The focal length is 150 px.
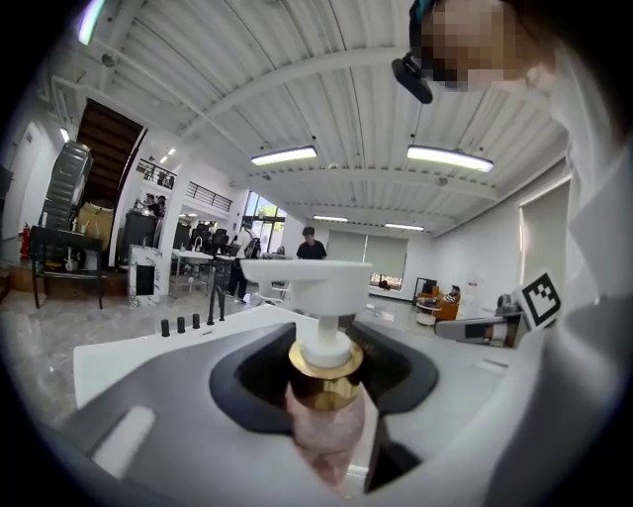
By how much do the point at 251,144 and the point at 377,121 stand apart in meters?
2.034

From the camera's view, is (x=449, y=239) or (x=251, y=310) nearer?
(x=251, y=310)

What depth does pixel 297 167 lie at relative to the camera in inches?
110.54

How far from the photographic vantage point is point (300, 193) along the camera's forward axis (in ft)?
13.306

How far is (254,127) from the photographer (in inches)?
68.55

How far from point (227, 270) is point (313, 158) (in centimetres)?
290.7

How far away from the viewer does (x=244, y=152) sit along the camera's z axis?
2.285 metres

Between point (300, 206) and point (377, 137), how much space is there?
11.495 feet

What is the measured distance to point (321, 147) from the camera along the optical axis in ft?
6.848

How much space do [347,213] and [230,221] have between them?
410.6 centimetres

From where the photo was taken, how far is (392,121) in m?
1.350

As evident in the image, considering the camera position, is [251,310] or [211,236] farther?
[211,236]

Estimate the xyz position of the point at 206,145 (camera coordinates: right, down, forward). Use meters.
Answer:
(-2.144, -2.026, 2.050)

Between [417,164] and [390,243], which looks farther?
[390,243]

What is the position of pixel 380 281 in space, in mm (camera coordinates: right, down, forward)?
(2130, 1038, 5036)

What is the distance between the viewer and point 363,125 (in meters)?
1.525

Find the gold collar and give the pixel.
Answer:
(324,365)

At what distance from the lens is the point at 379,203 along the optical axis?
3741mm
